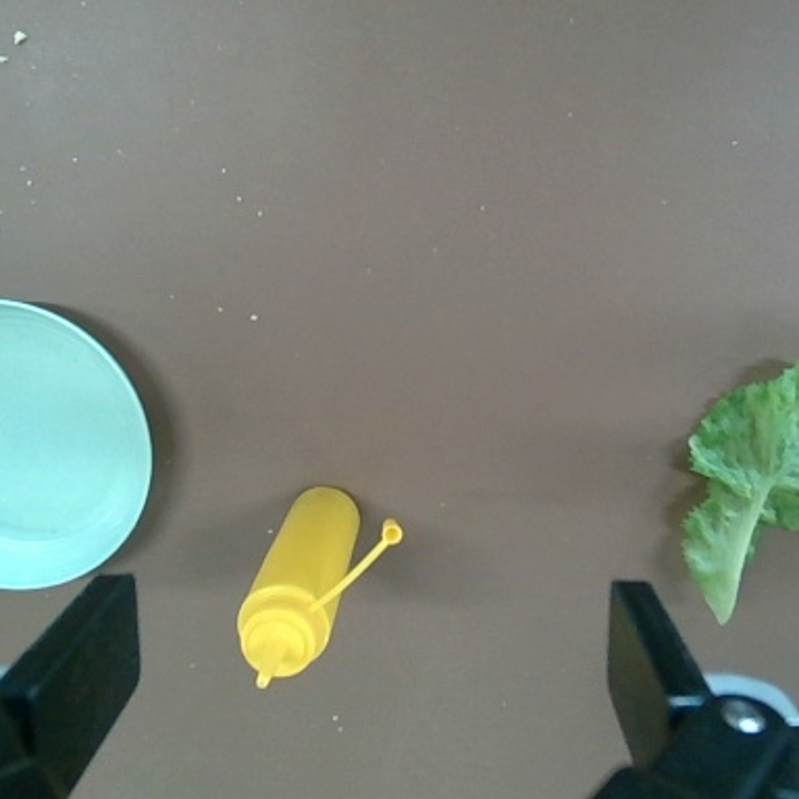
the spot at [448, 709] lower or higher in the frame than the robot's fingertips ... lower
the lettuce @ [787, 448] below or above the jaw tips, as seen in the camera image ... above
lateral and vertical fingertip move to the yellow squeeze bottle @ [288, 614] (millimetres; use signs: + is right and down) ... (-60, 122)
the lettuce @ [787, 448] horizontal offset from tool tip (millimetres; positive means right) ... 238
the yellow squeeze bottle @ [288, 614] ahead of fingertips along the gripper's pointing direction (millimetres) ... 225
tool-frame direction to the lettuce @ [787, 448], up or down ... down
